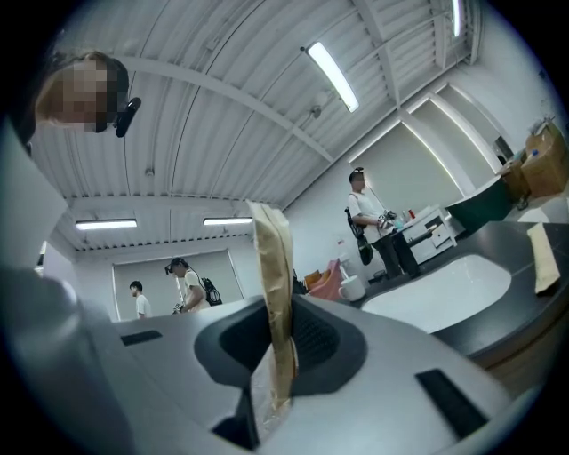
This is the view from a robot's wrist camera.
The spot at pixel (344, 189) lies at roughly 2.80 metres from the camera.
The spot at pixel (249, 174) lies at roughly 2.38 metres from the camera.
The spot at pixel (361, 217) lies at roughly 1.51 metres from the camera.
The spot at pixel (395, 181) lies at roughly 2.15 metres from the camera.
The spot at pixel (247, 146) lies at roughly 1.82 metres from the camera.
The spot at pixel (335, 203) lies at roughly 2.95 metres from the camera.
